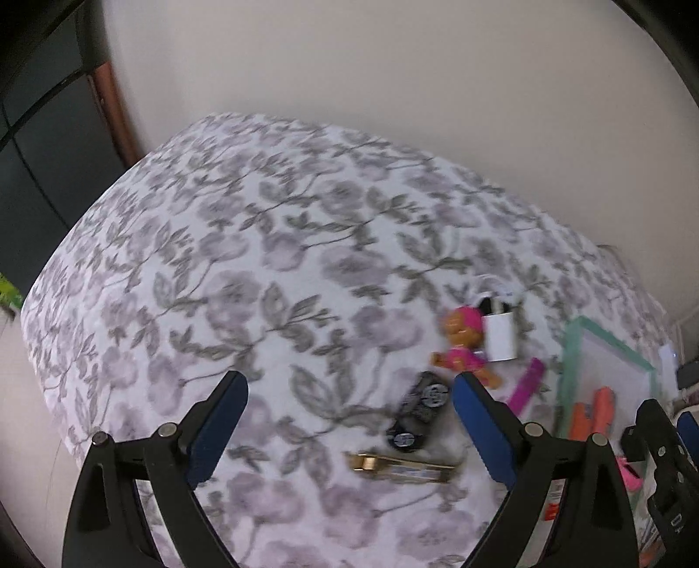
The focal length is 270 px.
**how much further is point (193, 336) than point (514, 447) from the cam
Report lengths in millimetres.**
180 mm farther.

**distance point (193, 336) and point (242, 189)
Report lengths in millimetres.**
~229 mm

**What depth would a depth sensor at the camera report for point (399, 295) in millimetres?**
About 273 mm from the camera.

